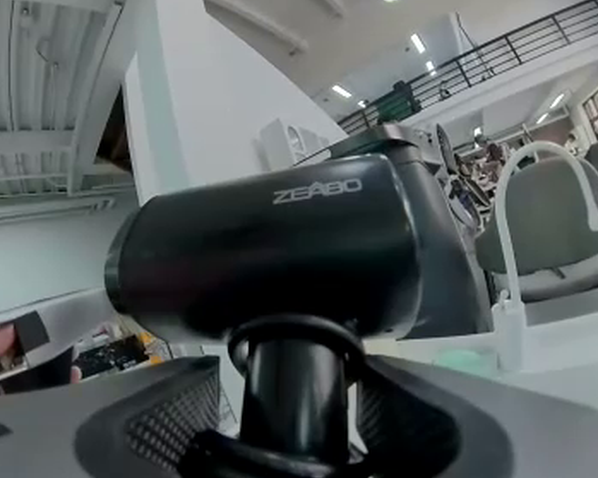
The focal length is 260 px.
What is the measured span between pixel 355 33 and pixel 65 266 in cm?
707.2

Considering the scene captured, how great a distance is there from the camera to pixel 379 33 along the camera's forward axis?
461.6cm

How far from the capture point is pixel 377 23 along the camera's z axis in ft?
14.852

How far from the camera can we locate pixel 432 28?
13.915ft

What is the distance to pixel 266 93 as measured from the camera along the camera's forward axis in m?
2.497

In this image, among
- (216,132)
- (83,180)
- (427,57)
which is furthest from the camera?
(427,57)

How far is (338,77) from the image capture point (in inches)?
217.78

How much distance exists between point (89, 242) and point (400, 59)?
22.886ft

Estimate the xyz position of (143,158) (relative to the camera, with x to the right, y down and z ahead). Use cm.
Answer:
(-98.3, -50.6, 143.4)

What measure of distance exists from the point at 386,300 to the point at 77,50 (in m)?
2.389

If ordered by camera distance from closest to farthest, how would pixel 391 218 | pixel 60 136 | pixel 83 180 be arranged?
pixel 391 218 < pixel 60 136 < pixel 83 180

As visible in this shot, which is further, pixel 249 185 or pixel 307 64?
pixel 307 64

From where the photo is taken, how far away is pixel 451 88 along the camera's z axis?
4.634m

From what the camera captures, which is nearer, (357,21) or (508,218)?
(508,218)

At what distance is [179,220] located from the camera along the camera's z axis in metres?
0.102

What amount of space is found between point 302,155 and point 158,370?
7.249 ft

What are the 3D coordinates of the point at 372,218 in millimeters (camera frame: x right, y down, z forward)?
(28, -8, 95)

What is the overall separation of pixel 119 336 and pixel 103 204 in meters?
2.861

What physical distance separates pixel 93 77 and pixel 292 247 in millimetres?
2260

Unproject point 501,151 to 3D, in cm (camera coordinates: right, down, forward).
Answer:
(342.0, -143.9, 362.4)

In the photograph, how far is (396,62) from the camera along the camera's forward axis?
16.421 ft

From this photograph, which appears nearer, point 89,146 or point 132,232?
point 132,232

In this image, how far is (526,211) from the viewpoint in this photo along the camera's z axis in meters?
0.537
